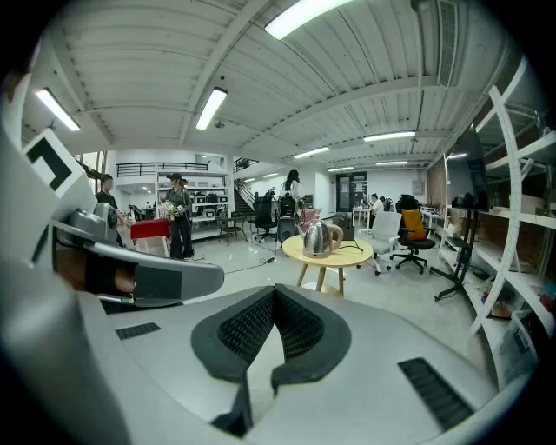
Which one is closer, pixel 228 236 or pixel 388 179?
pixel 228 236

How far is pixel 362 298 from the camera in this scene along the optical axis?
3.770ft

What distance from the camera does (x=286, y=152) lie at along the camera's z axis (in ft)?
15.51

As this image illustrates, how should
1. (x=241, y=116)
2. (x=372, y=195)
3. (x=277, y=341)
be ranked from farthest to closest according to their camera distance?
(x=372, y=195)
(x=241, y=116)
(x=277, y=341)

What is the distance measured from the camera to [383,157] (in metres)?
4.04

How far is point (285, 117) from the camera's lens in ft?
8.24

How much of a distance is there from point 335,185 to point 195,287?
6420 millimetres

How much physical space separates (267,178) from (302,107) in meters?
4.04

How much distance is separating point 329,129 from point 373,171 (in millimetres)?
3290

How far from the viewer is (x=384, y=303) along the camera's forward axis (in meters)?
1.00

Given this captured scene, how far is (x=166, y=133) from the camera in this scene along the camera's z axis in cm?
241.5

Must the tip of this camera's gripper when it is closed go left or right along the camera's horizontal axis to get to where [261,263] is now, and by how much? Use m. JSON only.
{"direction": "left", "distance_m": 0.235}

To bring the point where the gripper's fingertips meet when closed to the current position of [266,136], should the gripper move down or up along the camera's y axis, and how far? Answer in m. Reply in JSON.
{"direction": "up", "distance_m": 2.252}

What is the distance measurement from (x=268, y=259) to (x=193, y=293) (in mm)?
2179

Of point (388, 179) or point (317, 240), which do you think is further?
point (388, 179)

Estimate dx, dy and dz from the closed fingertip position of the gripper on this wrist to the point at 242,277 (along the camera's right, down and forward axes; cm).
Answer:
(-45.0, 75.4, 161.2)

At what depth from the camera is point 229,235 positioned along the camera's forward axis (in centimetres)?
381.6

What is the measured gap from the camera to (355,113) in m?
2.09

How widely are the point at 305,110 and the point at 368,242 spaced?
2.70 m

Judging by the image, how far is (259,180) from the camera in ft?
20.50

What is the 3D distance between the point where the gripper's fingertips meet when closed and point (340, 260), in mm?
623

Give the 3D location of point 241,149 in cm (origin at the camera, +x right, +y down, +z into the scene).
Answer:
(-116.8, -240.9, 406.0)

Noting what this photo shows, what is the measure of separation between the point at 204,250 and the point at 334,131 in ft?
14.67

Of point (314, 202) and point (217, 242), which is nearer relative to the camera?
point (217, 242)

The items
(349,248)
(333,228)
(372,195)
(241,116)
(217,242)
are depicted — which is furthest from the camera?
(372,195)

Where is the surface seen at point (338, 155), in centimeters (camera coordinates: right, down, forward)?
(254.4, -262.9, 470.0)

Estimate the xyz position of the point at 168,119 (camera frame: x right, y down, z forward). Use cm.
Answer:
(-230.1, -217.3, 193.0)
